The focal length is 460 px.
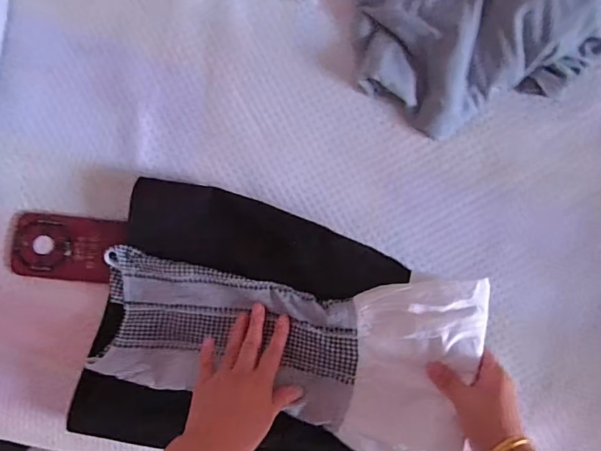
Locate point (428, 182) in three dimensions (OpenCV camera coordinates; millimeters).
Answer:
(174, -57, 617)

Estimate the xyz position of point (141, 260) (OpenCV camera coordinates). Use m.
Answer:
(-0.197, 0.045, 0.591)

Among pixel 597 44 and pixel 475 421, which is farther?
pixel 597 44

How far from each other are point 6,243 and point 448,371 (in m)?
0.562

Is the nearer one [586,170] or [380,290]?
[380,290]

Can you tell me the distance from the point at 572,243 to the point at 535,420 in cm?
24.4

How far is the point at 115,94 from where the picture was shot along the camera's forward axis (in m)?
0.635

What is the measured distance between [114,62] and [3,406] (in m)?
0.477

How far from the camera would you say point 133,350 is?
57.7cm

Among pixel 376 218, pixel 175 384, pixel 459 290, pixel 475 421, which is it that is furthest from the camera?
pixel 376 218

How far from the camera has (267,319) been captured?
55.4cm

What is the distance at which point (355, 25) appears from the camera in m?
0.616

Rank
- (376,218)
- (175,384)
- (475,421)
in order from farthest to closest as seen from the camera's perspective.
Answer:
1. (376,218)
2. (175,384)
3. (475,421)

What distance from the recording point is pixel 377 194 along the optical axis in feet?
2.043

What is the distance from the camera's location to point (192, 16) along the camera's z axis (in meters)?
0.636

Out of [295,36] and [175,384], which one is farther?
[295,36]

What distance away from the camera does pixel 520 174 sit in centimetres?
61.3

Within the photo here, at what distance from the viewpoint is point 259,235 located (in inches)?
22.25

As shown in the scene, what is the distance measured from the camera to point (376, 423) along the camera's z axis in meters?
0.492

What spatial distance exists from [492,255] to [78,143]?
565mm

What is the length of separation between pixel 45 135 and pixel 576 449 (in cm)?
81.0

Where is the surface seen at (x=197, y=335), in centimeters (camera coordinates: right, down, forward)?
(-12.5, 13.6, 57.3)

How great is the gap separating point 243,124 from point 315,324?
28.2 cm
